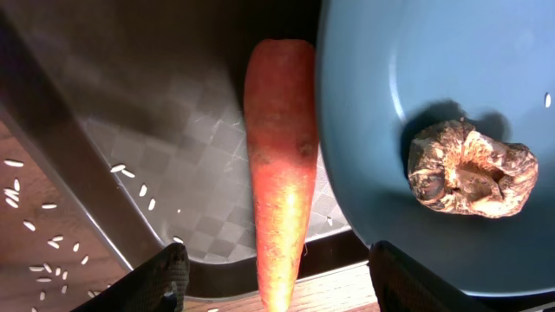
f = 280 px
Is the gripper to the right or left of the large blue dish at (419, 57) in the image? left
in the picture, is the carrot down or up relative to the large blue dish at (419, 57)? down
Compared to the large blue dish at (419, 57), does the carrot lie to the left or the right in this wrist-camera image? left
